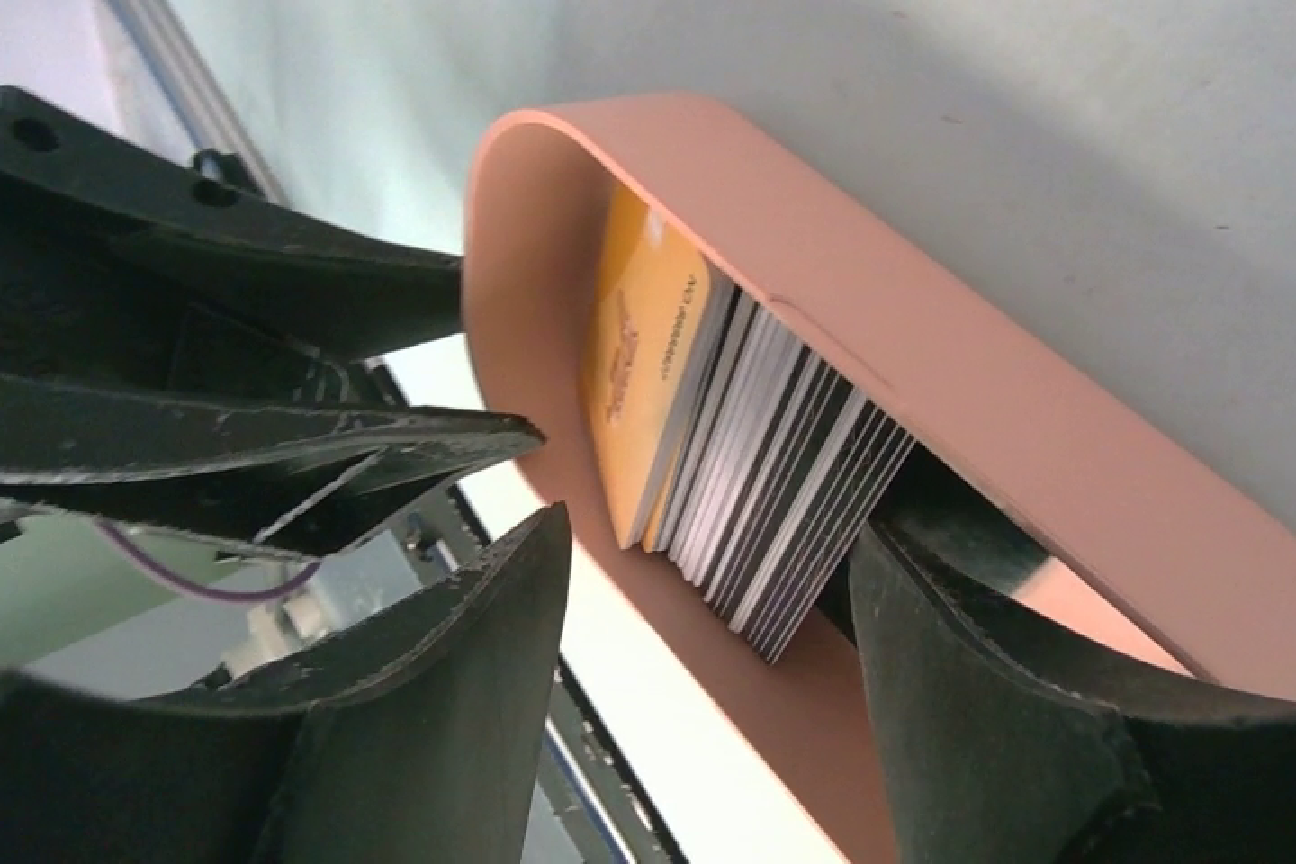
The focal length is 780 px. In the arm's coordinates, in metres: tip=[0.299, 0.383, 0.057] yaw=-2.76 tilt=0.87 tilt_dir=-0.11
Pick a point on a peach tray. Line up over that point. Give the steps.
Peach tray: at (1156, 531)
Going straight down, the gripper lands at: (747, 497)
Offset right in the picture ~ 0.069 m
Offset up in the picture ~ 0.027 m (as if seen from straight overhead; perspective puts the point's pixel below the landing spot)
Picture right, in the arm's axes = (cos(yaw), sin(yaw)) = (cos(-2.76), sin(-2.76)) = (-0.928, -0.372)
Picture up, in the arm's axes = (-sin(yaw), cos(yaw)) = (0.372, -0.928)
Move = offset right * picture right + offset up * picture up = 0.069 * (-0.928, -0.372) + 0.027 * (0.372, -0.928) = (-0.054, -0.051) m
New position = tip + move = (0.299, 0.383) + (-0.054, -0.051) = (0.245, 0.332) m
Length of the move = sqrt((-0.054)**2 + (-0.051)**2) = 0.074 m
Already lined up (within 0.02 m)? 0.074 >= 0.02, so no
